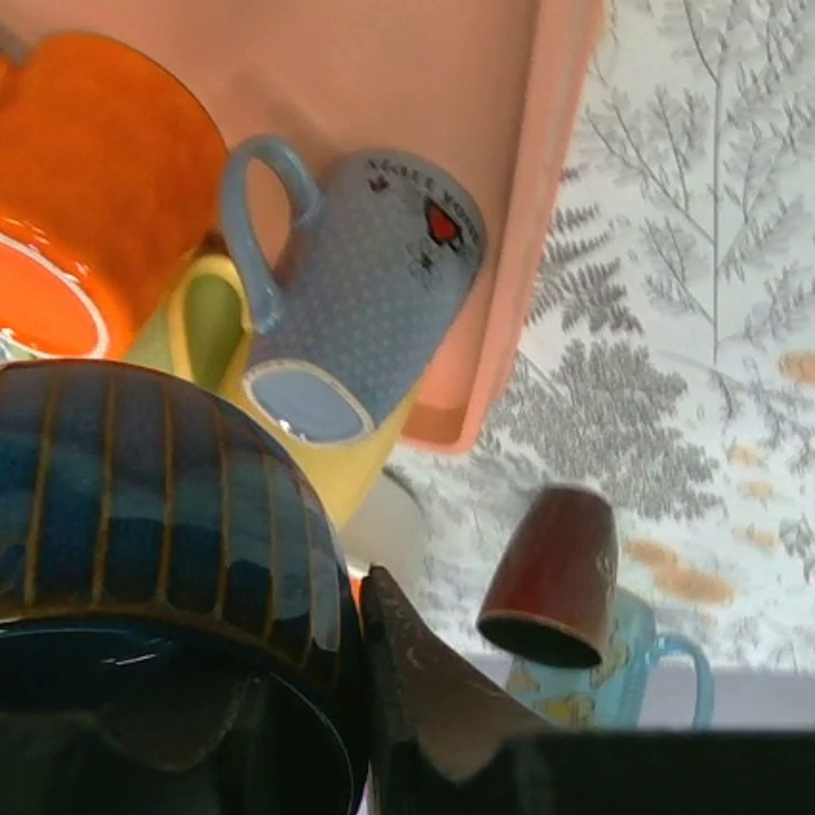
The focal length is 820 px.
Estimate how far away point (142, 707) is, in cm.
7.9
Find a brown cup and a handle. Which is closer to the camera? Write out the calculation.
Brown cup: pixel (550, 592), depth ≈ 40.7 cm
Handle: pixel (264, 147), depth ≈ 26.7 cm
Depths: 26.7 < 40.7
Closer to the camera: handle
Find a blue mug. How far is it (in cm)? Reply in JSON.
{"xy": [585, 697], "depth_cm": 49.4}
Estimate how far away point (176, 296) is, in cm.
32.7
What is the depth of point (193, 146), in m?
0.292
